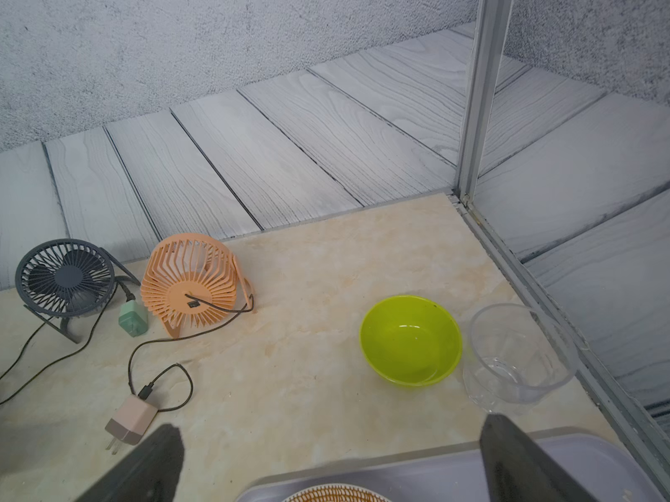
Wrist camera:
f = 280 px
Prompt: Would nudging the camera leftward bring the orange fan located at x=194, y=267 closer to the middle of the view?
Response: yes

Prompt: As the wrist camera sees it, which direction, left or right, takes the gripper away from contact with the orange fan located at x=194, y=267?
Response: right

